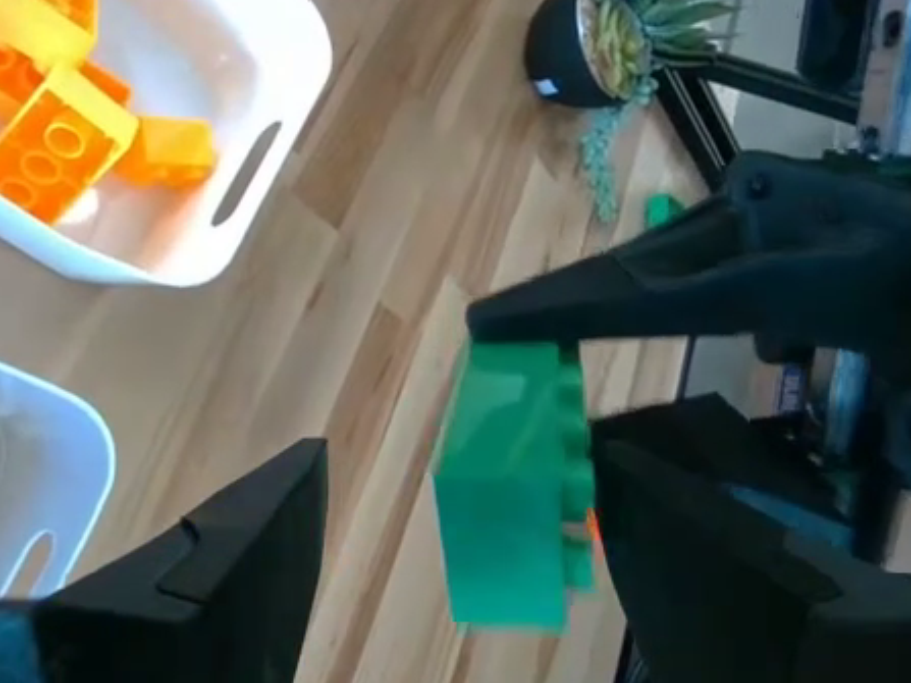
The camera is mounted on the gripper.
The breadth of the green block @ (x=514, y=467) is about 25 millimeters.
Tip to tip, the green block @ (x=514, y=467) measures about 55 millimeters.
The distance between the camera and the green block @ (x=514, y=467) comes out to 102 millimeters.
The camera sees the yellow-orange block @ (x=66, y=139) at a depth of 233 millimeters.
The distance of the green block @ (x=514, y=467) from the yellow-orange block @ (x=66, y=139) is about 213 millimeters.
